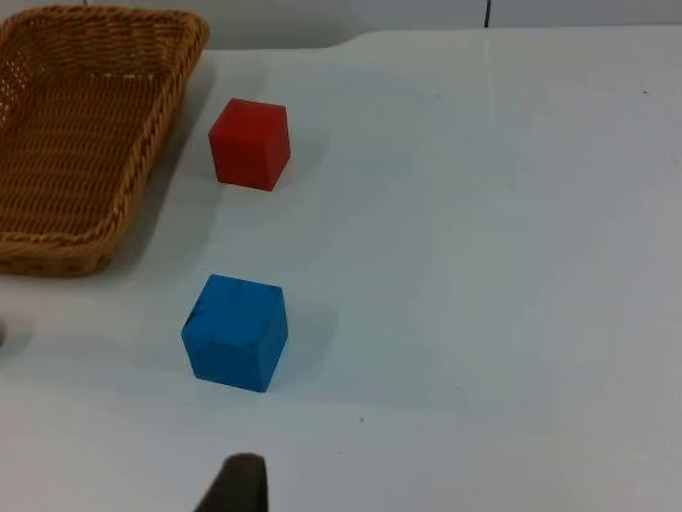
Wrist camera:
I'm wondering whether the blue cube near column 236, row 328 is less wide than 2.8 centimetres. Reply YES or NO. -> NO
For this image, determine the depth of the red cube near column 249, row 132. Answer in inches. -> 22 inches from the camera.
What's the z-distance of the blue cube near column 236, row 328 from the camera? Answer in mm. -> It's about 430 millimetres away.
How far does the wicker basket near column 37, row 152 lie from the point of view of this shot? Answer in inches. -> That's 24 inches.
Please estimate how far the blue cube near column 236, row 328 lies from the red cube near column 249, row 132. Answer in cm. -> Close to 19 centimetres.
